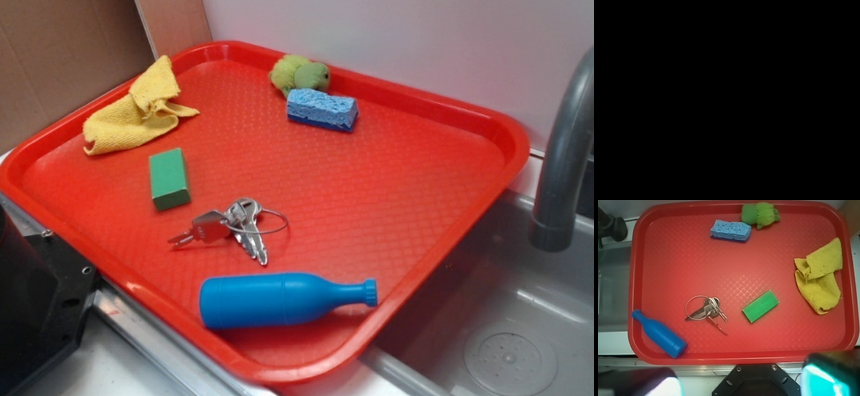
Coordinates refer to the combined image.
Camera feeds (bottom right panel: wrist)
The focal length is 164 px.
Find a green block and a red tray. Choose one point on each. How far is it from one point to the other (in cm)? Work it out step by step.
Green block: at (760, 305), depth ≈ 27.8 cm
Red tray: at (678, 263), depth ≈ 29.7 cm
Difference in the image plane ≈ 16.9 cm
Depth difference = 29.7 - 27.8 = 1.9 cm
Distance = sqrt(difference in the image plane^2 + depth difference^2) = sqrt(16.9^2 + 1.9^2) = 17.0 cm
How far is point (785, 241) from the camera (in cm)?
30.4
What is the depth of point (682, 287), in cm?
29.4
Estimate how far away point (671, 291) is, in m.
0.293
